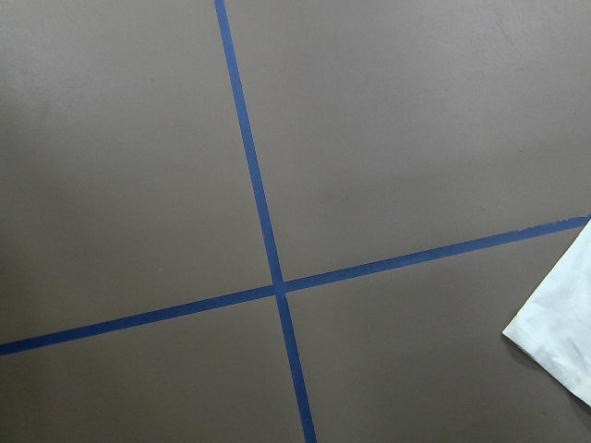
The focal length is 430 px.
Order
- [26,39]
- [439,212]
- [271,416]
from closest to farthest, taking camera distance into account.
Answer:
[271,416] < [439,212] < [26,39]

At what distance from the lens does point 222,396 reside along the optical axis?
0.382 metres

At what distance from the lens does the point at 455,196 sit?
1.345ft

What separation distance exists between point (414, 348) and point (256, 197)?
0.201m

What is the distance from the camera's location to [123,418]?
14.91 inches

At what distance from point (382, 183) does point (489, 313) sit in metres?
0.154

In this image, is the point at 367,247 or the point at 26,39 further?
the point at 26,39

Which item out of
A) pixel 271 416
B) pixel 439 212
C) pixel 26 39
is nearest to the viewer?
pixel 271 416

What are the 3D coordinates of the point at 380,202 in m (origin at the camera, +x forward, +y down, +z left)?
(0.409, -0.020, -0.081)

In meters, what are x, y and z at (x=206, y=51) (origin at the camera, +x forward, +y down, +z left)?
(0.436, -0.175, 0.091)

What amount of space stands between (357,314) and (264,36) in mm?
291

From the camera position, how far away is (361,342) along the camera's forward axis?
388 mm

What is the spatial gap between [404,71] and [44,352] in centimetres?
43.4

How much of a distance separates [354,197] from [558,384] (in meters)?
0.248

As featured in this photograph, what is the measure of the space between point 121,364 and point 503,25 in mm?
498

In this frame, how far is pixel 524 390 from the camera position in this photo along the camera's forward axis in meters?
0.381

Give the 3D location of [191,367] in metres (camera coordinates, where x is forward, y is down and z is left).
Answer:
(0.386, 0.129, 0.094)

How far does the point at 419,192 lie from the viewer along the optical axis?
411 millimetres

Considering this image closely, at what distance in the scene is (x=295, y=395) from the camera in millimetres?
382

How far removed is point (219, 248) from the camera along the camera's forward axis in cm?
40.3

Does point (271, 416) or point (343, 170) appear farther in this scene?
point (343, 170)

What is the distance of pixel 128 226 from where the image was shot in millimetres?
407

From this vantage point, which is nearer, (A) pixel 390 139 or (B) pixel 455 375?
(B) pixel 455 375
